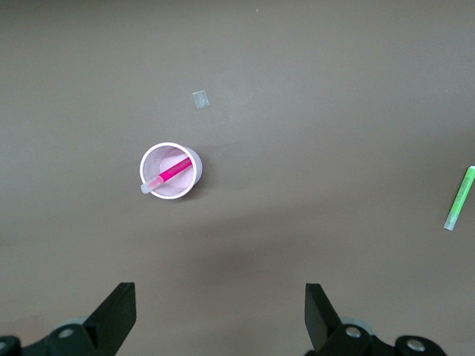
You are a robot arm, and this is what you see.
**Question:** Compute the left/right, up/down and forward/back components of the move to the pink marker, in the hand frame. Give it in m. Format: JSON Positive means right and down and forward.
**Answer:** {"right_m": -0.133, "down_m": -0.030, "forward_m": 0.292}

